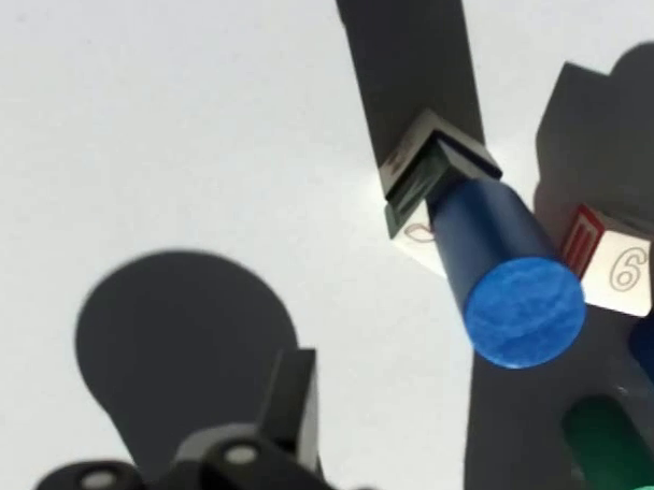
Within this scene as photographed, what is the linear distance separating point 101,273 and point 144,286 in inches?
0.65

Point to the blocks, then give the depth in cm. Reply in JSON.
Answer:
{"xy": [423, 177], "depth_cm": 24.9}

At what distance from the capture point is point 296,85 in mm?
281

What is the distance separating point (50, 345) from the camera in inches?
12.57

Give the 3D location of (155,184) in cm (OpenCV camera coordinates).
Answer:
(-6.2, -2.2, 29.4)

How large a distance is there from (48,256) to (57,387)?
0.06 metres

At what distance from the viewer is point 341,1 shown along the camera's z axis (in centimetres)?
27.1

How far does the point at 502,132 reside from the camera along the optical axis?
28.8cm

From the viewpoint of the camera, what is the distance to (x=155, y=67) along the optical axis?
27.9cm

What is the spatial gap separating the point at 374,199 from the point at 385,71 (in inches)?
1.85

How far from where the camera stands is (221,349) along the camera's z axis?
321 millimetres

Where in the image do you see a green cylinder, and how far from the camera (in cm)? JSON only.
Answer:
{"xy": [623, 465], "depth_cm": 29.2}

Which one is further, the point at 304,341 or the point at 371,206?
the point at 304,341

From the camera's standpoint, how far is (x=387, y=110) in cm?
28.5

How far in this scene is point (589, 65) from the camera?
280 mm

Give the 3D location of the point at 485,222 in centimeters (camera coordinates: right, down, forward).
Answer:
(4.1, -0.6, 20.0)

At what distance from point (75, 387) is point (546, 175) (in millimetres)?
206

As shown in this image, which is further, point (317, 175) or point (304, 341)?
point (304, 341)

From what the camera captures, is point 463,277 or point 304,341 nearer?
point 463,277
